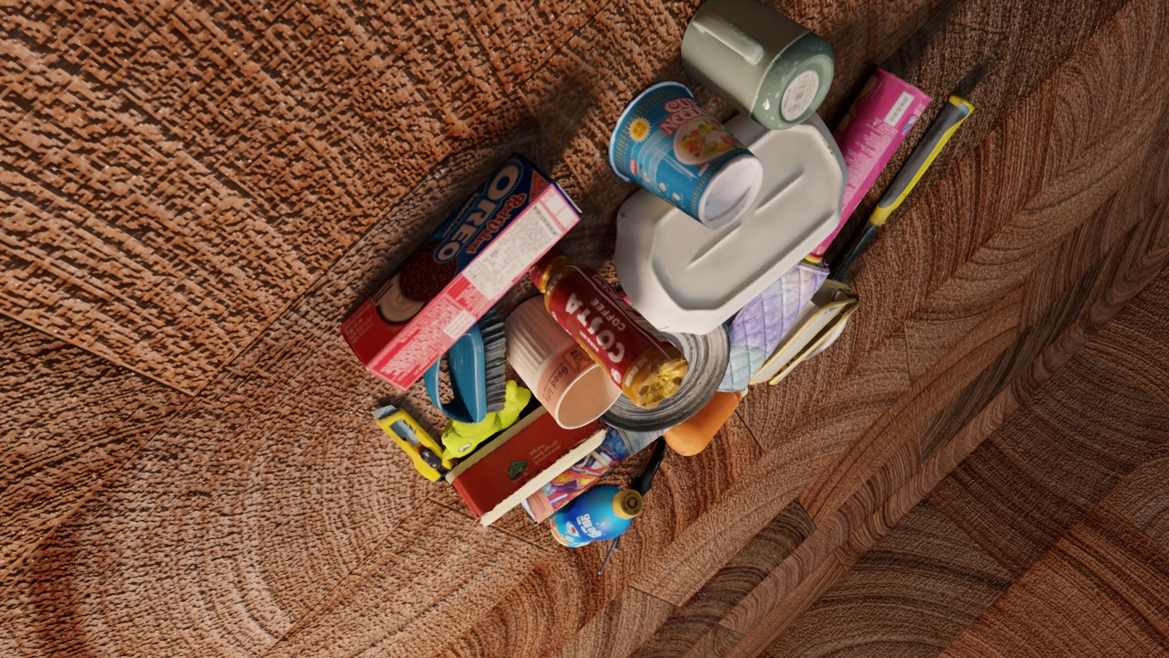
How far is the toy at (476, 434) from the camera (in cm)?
84.8
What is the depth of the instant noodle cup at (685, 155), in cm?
72.1
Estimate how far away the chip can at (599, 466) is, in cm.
98.9
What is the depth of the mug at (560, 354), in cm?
79.4
